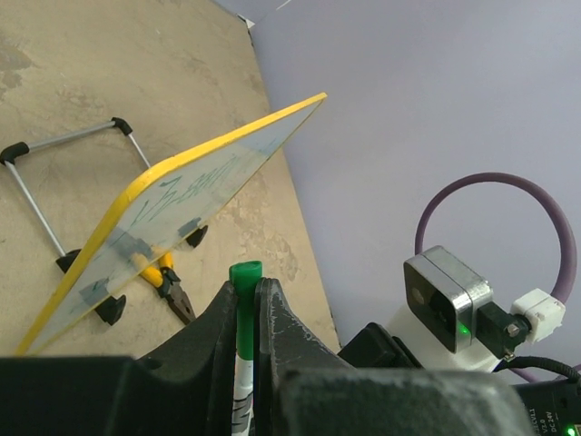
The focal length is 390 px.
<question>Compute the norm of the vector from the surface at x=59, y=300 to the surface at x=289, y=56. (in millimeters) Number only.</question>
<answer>769</answer>
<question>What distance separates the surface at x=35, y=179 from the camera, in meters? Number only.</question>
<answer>0.335</answer>
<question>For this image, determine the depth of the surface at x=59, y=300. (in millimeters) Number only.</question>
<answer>205</answer>
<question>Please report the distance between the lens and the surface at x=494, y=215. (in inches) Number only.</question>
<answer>25.9</answer>
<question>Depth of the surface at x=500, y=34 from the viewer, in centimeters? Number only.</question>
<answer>65.7</answer>
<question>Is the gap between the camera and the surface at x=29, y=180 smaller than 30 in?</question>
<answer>yep</answer>
